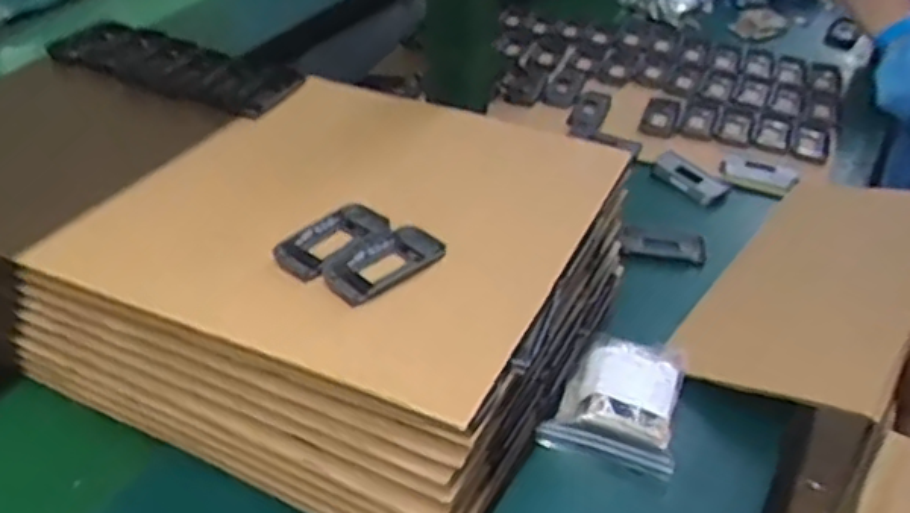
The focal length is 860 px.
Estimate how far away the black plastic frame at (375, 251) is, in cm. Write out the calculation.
Endpoints: (331, 291), (430, 234)
Physical size ~ 7.1 cm
Size in pixels = sqrt((430 - 331)**2 + (291 - 234)**2) = 114 px
Distance from the camera = focal length * physical size / size in pixels = 860 * 7.1 / 114 = 53.6 cm
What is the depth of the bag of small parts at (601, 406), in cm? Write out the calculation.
Endpoints: (537, 428), (674, 465)
Physical size ~ 10.0 cm
Size in pixels = sqrt((674 - 537)**2 + (465 - 428)**2) = 142 px
Distance from the camera = focal length * physical size / size in pixels = 860 * 10.0 / 142 = 60.6 cm
